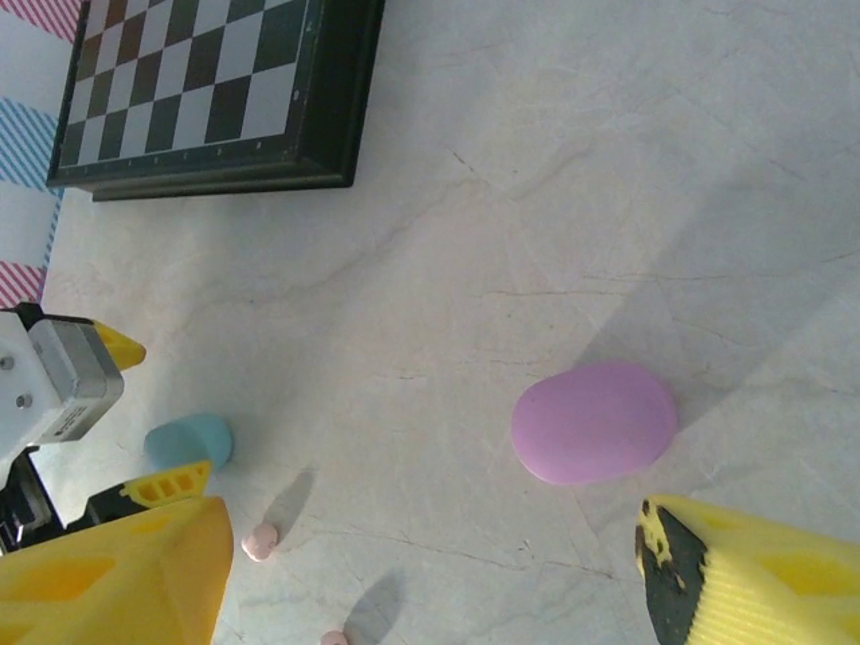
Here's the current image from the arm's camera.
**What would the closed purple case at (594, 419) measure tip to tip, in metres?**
Around 0.060 m.

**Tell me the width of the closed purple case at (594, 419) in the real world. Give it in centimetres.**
Around 4.1 cm.

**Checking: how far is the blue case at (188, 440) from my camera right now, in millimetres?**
Around 328 mm.

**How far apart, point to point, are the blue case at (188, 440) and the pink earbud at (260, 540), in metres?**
Around 0.078 m.

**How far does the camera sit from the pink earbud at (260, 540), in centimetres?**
Around 30.4 cm.

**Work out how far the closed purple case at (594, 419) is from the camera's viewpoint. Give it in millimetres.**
Around 189 mm.

